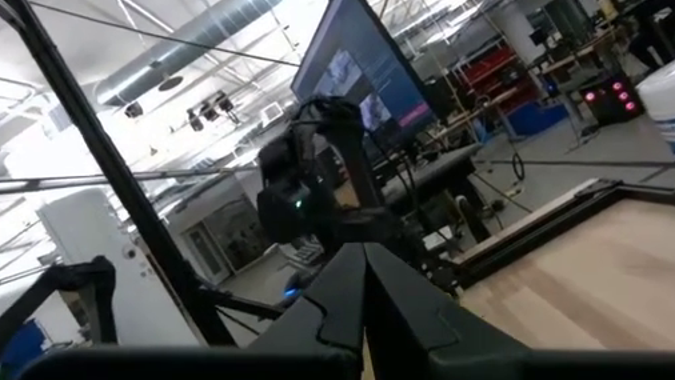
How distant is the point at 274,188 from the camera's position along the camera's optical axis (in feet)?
1.835

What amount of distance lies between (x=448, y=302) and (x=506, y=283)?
2.233 feet

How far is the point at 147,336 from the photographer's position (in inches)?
147.59

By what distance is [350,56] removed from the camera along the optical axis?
1.245 m

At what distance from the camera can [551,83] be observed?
5595mm

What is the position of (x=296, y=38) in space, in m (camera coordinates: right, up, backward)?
(-0.459, 1.703, -4.808)

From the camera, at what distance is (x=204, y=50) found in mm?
3903

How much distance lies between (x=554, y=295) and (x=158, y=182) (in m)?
4.926

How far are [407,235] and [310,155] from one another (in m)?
0.248

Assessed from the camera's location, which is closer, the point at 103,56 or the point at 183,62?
the point at 103,56

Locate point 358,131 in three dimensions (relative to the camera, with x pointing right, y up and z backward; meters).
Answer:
(0.038, 0.111, -0.823)

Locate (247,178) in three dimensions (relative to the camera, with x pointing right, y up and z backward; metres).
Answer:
(-1.085, 0.145, -5.158)

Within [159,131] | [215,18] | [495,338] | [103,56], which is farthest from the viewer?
[159,131]

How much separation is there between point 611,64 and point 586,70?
1.057 ft

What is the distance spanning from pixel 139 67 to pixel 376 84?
129.30 inches

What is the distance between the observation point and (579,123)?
5.476 meters

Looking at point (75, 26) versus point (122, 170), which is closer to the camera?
point (122, 170)

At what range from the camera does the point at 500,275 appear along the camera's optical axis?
733mm

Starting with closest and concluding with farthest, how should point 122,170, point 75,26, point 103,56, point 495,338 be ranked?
point 495,338, point 122,170, point 75,26, point 103,56

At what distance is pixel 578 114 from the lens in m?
5.461

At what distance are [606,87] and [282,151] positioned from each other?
18.393 feet

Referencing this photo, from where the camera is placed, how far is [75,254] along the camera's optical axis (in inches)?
146.93

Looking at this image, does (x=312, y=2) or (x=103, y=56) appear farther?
(x=312, y=2)
